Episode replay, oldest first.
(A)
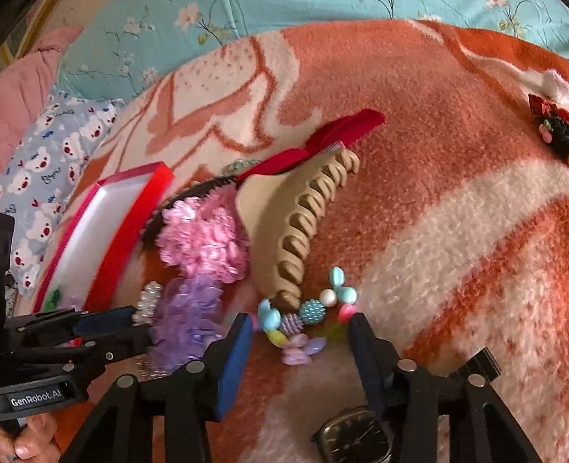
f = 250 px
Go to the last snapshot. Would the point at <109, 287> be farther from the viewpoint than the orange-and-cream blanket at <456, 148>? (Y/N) Y
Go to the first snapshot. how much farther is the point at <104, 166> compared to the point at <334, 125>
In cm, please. 23.7 cm
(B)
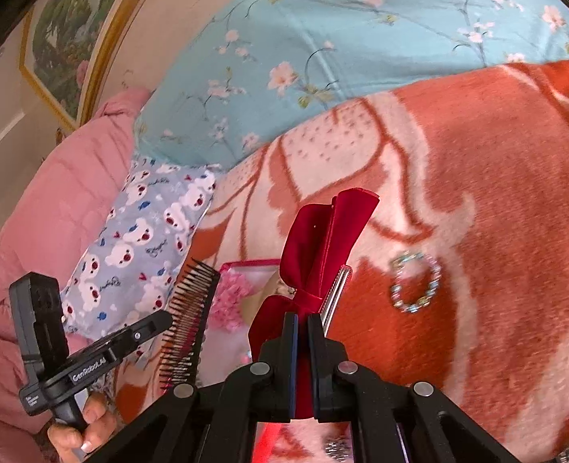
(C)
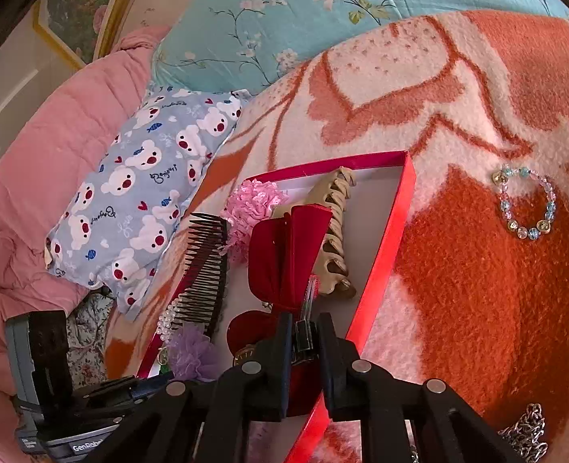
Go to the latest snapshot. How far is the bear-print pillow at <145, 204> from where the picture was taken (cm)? 40.5 cm
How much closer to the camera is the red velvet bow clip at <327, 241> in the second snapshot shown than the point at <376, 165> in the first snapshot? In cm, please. 4.8 cm
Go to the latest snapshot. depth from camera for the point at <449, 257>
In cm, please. 13.0 cm
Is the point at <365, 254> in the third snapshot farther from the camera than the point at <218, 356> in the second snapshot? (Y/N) N
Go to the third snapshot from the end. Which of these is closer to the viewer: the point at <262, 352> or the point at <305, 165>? The point at <262, 352>
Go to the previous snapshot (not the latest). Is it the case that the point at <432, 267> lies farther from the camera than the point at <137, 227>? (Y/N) N
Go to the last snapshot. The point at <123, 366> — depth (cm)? 31.3 cm
